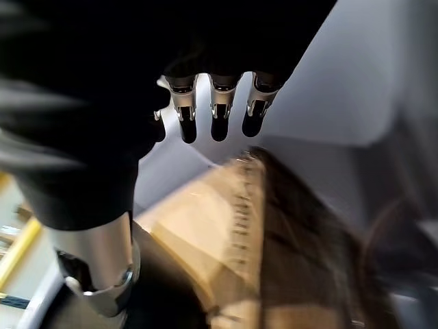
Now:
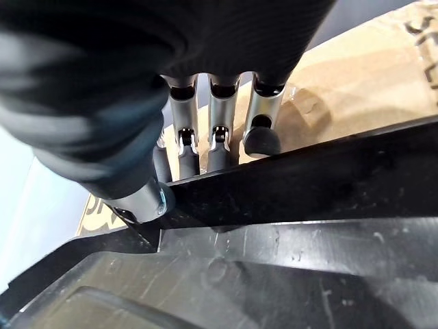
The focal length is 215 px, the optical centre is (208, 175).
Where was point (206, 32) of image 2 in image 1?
on the gripper
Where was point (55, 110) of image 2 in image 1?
on the gripper
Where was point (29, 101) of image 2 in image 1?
on the gripper
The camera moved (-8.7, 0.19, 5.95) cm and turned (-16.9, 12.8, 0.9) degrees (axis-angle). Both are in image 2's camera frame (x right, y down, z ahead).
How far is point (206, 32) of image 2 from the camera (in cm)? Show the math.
In image 1: it moves with the camera, so can't triangulate
Depth by eye ≈ 5.7 cm
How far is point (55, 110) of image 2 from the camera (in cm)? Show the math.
In image 1: it moves with the camera, so can't triangulate
Depth by eye ≈ 4.6 cm
